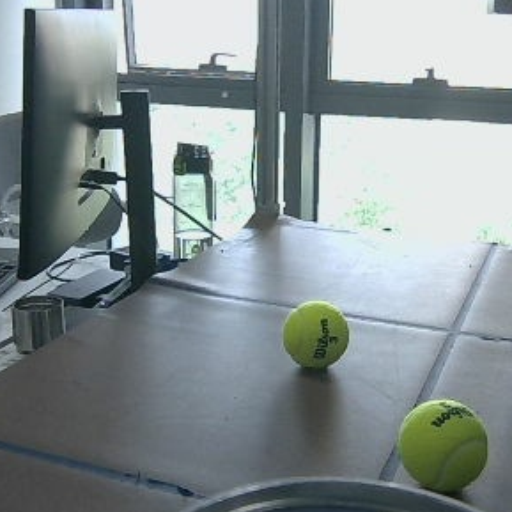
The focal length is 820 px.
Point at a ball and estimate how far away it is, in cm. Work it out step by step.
Position in the image: (442, 438)
Endpoints: (399, 445), (486, 445)
Size in the image = 486 − 399 = 87 px
Physical size ≈ 6.4 cm
Depth = focal length × physical size ÷ size in the image = 820 × 6.4 ÷ 87 = 60.3 cm
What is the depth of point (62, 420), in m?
0.719
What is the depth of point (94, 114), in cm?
122.6
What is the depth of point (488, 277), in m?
1.144
